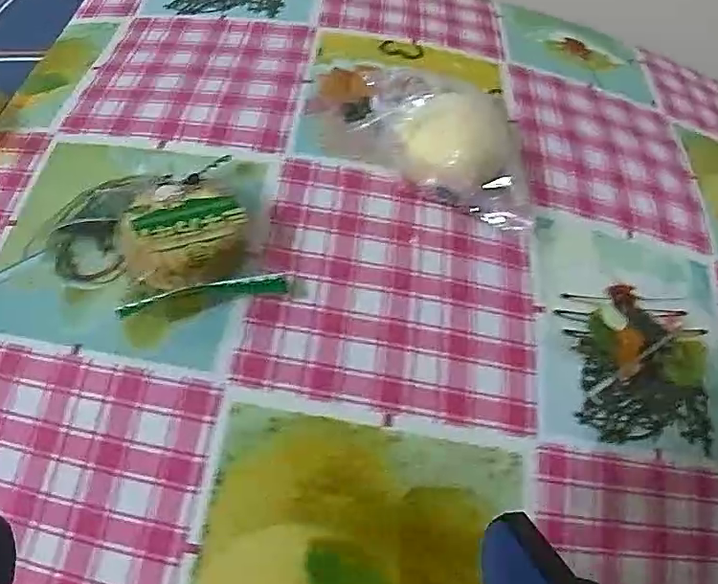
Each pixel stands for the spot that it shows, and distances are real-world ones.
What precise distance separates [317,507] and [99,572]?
7.9 cm

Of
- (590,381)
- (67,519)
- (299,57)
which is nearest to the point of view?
(67,519)

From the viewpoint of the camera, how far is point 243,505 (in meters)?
0.19

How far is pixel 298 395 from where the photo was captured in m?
0.22

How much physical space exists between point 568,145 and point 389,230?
13.6 centimetres

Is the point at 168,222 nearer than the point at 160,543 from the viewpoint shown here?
No

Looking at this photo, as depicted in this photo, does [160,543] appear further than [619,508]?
No

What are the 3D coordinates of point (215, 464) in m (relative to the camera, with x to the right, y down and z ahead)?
(-0.050, 0.061, 0.197)

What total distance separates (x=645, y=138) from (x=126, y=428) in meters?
0.35

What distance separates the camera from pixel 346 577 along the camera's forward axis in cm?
18.2

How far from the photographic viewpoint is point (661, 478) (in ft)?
0.73

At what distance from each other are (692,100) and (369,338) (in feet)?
1.14

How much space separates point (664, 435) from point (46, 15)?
18.16 inches

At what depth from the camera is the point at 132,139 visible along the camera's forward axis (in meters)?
0.28

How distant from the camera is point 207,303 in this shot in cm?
23.4

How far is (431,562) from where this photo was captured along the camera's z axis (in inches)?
7.45

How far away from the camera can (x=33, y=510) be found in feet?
0.57

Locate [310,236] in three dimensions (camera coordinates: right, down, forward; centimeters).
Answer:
(-2.1, -2.5, 26.1)

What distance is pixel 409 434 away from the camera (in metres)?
0.22

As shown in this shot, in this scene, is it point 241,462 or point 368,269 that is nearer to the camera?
point 241,462

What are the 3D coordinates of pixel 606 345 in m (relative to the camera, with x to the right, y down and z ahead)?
(0.115, 0.022, 0.255)

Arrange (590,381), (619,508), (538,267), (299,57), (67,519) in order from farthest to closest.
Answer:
(299,57) → (538,267) → (590,381) → (619,508) → (67,519)

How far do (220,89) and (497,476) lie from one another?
0.24 m
